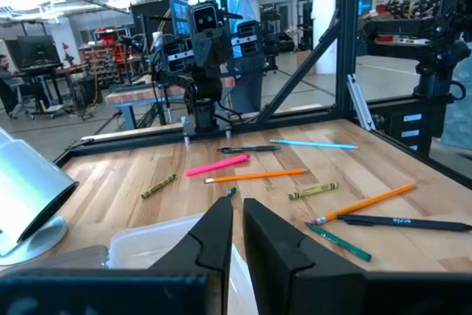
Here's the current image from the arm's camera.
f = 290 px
In the picture, is moving to the white cylinder near (19, 186) from the centre a move towards or away from the right edge?
1: towards 2: away from
2: away from
To measure how far the white cylinder near (19, 186) is from the gripper, holding the tape's zero end at the gripper, which way would the tape run as seen from the camera, right or left?
1: right 2: left
2: left
